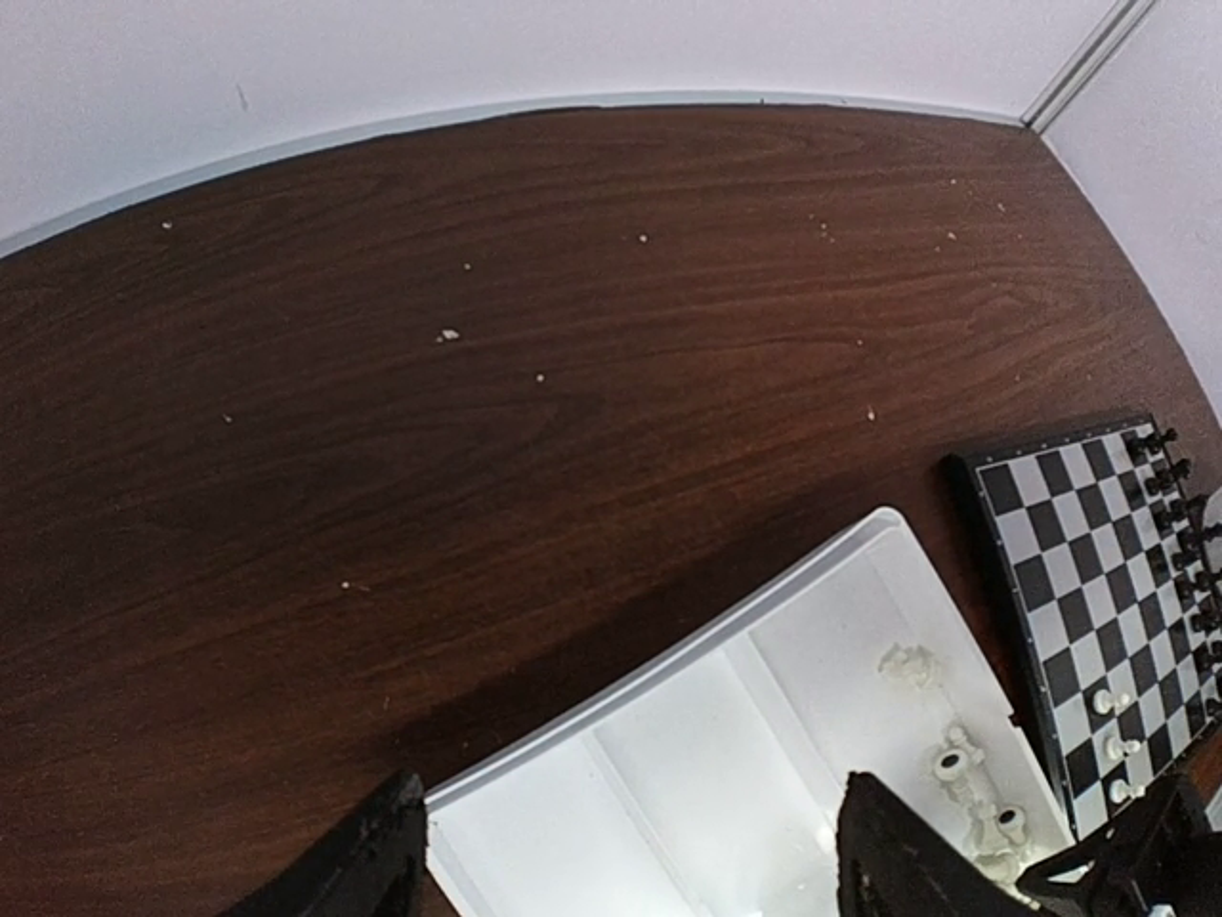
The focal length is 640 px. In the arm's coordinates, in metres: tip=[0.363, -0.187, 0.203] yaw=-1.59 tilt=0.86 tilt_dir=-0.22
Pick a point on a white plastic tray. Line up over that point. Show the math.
White plastic tray: pixel (680, 797)
Spot straight below the gripper: (538, 764)
Gap right in the image: about 0.065 m
Gap up in the image: about -0.016 m
Image right, in the arm's axes = (cos(yaw), sin(yaw)) = (cos(-1.59), sin(-1.59)) = (-0.019, -1.000)
Image up, in the arm's axes = (-sin(yaw), cos(yaw)) = (1.000, -0.019)
Move = gap right * image right + gap up * image up = 0.065 * (-0.019, -1.000) + (-0.016) * (1.000, -0.019) = (-0.017, -0.065) m
Target = tip + move = (0.363, -0.187) + (-0.017, -0.065) = (0.346, -0.252) m
Distance to move = sqrt((-0.017)^2 + (-0.065)^2) = 0.067 m
Lined up before moving (within 0.02 m)? 0.067 >= 0.02, so no
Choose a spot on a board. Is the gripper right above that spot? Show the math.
Board: pixel (1066, 505)
Spot straight below the gripper: (538, 764)
Gap right in the image: about 0.343 m
Gap up in the image: about 0.144 m
Image right, in the arm's axes = (cos(yaw), sin(yaw)) = (cos(-1.59), sin(-1.59)) = (-0.019, -1.000)
Image up, in the arm's axes = (-sin(yaw), cos(yaw)) = (1.000, -0.019)
Move = gap right * image right + gap up * image up = 0.343 * (-0.019, -1.000) + 0.144 * (1.000, -0.019) = (0.137, -0.346) m
Target = tip + move = (0.363, -0.187) + (0.137, -0.346) = (0.500, -0.533) m
Distance to move = sqrt(0.137^2 + (-0.346)^2) = 0.372 m
Lined up (within 0.02 m)? 0.372 >= 0.02, so no
